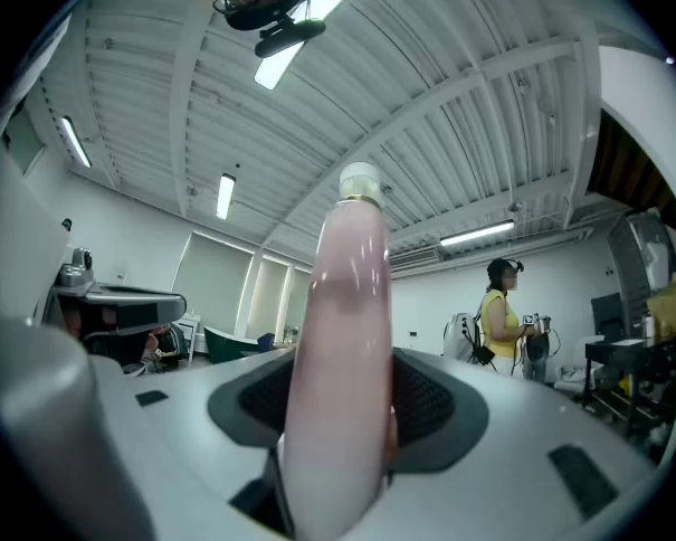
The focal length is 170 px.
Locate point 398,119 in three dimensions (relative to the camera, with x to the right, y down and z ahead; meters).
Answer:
(0.503, -1.308, 1.108)

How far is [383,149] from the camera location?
1598mm

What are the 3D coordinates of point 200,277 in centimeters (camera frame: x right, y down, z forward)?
(-314.8, 17.3, 331.2)

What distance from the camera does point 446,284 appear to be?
3.54 m

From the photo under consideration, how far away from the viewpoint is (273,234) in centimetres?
338.7

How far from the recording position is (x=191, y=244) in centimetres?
326.7

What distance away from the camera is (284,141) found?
5.351 ft

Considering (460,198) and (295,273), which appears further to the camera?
(295,273)

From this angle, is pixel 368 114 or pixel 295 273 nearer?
pixel 368 114

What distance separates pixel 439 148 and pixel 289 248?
395.9 cm

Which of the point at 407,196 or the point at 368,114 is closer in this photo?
the point at 368,114

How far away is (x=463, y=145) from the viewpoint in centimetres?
129.5

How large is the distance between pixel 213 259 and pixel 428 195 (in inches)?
179.72

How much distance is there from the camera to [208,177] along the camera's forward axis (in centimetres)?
215.0

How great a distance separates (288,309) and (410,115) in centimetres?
468.9

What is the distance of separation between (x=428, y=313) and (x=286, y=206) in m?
3.87

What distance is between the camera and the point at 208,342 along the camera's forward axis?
2.69 m

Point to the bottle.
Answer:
[346,316]
